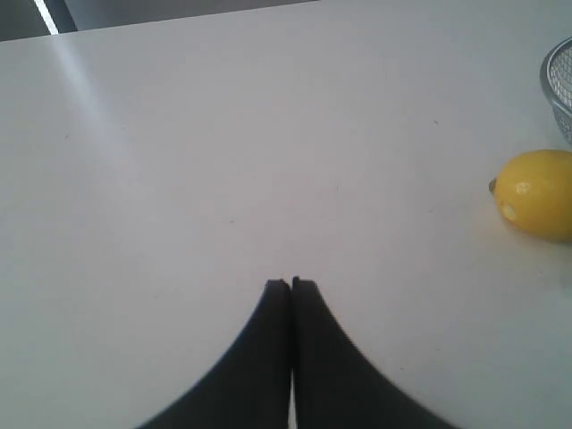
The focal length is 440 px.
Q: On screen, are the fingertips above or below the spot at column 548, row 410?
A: above
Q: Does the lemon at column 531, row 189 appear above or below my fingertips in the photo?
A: above
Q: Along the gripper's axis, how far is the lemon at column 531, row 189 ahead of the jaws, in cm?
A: about 14.6 cm
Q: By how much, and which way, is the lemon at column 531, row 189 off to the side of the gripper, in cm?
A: right 14.4 cm
